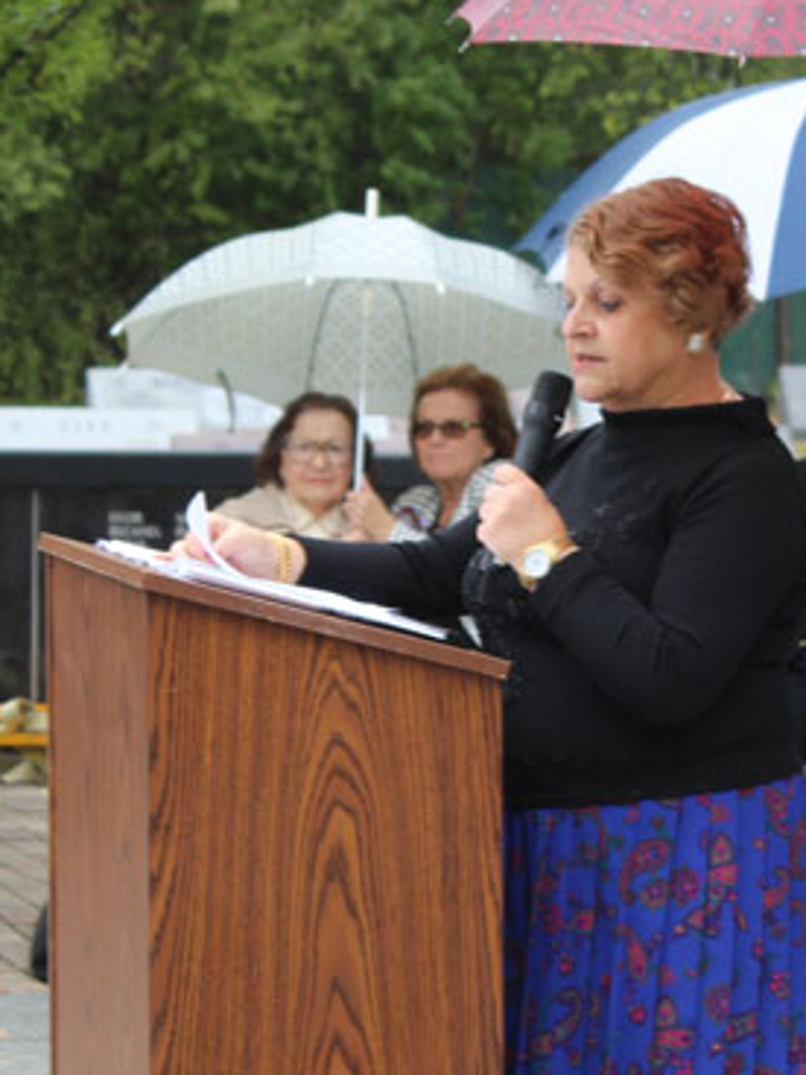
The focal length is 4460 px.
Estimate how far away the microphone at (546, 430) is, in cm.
605.6
